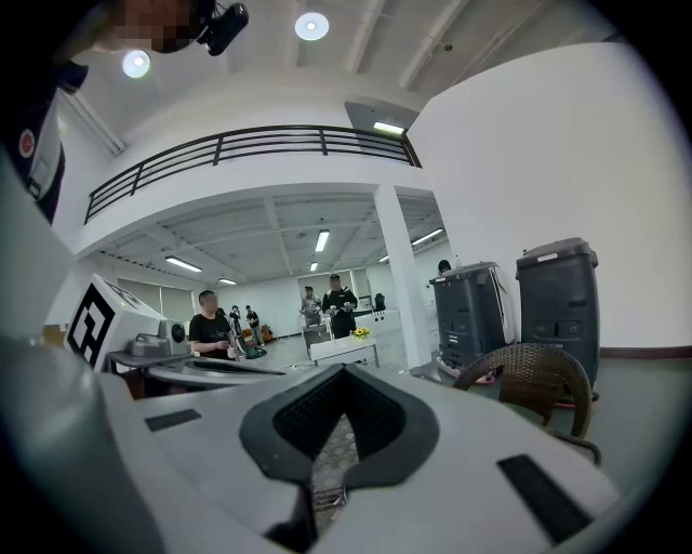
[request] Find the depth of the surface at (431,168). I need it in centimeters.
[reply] 200.5cm.
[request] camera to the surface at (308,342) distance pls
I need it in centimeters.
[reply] 360.9cm.
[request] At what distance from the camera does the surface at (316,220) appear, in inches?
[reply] 116.9in.
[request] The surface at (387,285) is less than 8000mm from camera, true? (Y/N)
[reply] Y.
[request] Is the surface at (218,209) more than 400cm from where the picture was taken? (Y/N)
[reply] N.
